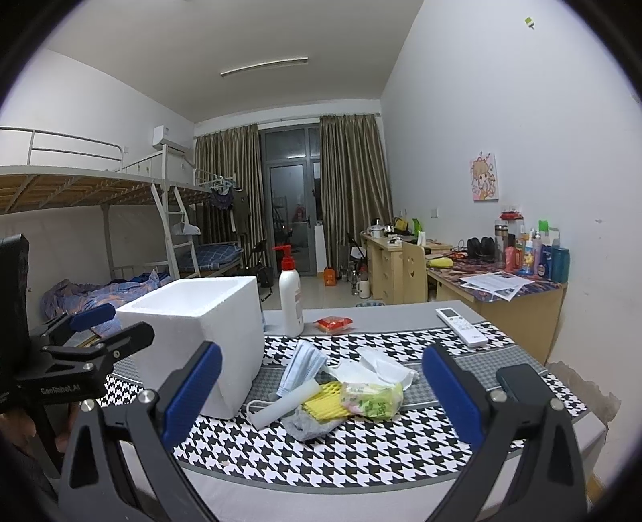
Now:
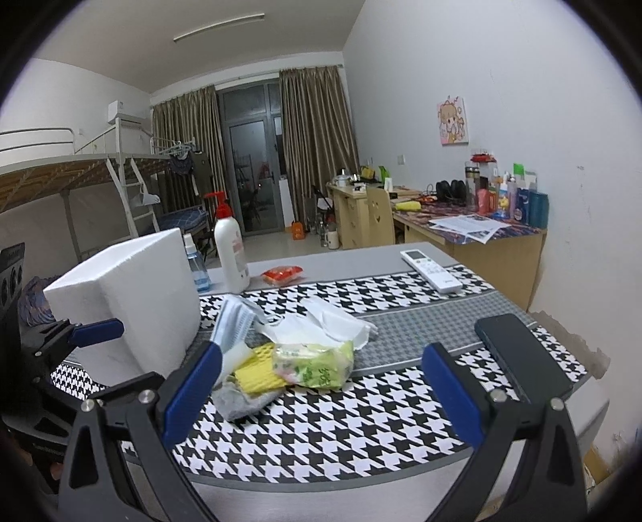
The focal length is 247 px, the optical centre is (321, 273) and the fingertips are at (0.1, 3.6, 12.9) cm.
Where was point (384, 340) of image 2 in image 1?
[424, 384]
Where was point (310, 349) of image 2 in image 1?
[371, 387]
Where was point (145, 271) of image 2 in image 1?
[232, 313]
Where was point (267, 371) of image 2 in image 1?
[334, 403]
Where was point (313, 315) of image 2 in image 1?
[367, 361]
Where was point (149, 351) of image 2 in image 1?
[231, 381]
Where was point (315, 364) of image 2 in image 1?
[376, 399]
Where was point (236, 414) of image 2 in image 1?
[310, 435]
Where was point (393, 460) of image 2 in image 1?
[431, 470]
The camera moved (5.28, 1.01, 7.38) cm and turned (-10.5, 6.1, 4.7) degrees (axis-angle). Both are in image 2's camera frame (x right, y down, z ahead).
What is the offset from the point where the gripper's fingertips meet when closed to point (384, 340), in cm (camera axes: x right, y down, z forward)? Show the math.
In image 1: (424, 384)
Lens distortion: too large to triangulate
Estimated depth ≈ 29.7 cm
Right of the camera ≈ 7.9 cm
Down from the camera ≈ 8.5 cm
Offset = (right, down, depth) - fingertips = (7.9, 8.5, 29.7) - (0.1, 3.6, 12.9) = (7.8, 4.9, 16.8) cm
Would the fingertips close on that exact spot? no
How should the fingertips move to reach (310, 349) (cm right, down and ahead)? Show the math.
In image 1: (371, 387)
Lens distortion: too large to triangulate
Estimated depth ≈ 24.1 cm
Right of the camera ≈ -1.1 cm
Down from the camera ≈ 7.7 cm
Offset = (right, down, depth) - fingertips = (-1.1, 7.7, 24.1) - (0.1, 3.6, 12.9) = (-1.2, 4.1, 11.2) cm
Would the fingertips close on that exact spot? no
